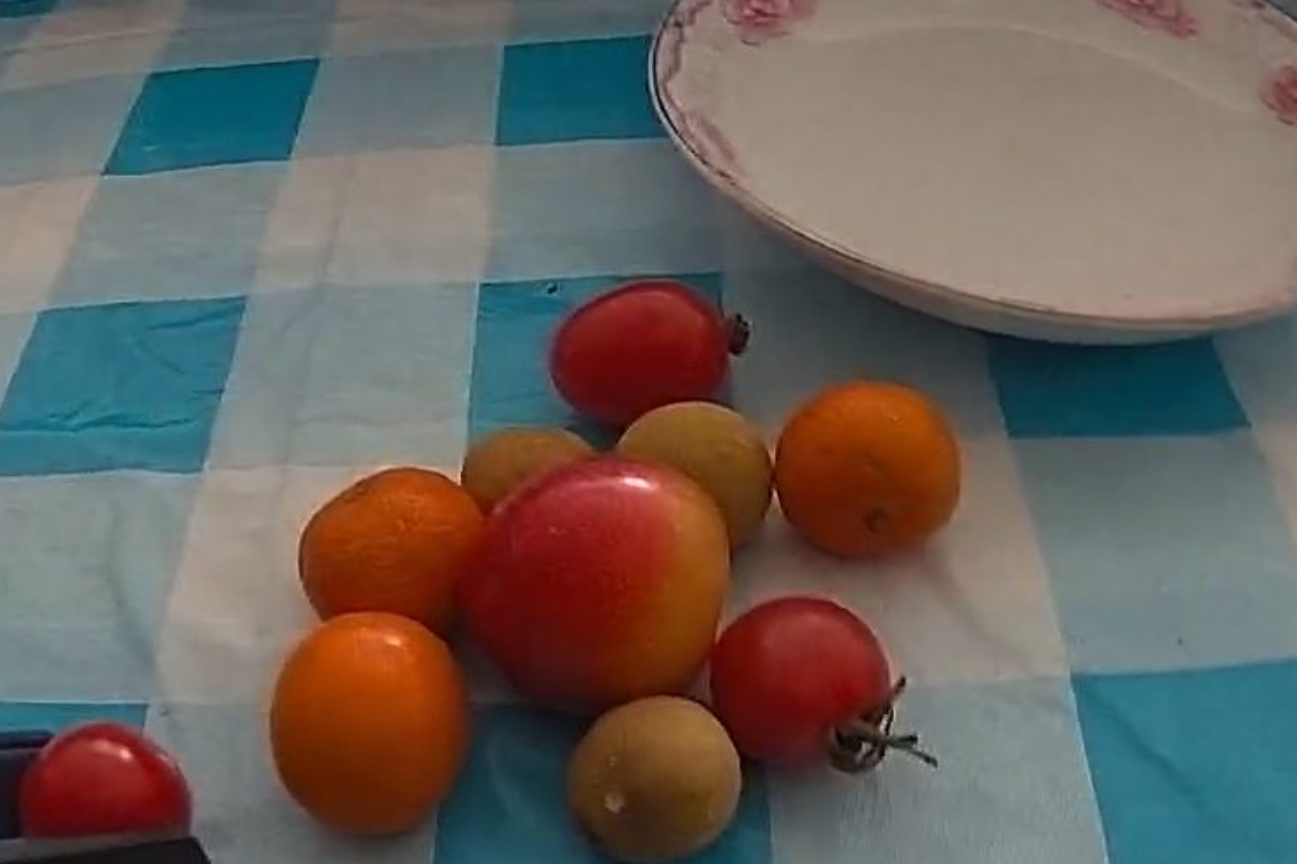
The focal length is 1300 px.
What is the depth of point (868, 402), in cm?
21.4
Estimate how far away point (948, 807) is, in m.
0.199
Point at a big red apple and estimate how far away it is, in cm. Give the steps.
Location: (598, 579)
Edge pixels: (555, 707), (637, 461)
Size in the image = sqrt((637 - 555)^2 + (707 - 461)^2) = 259 px
Physical size: about 4.0 cm
Depth = focal length * physical size / size in the image = 1300 * 4.0 / 259 = 20.1 cm
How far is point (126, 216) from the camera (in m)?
0.309
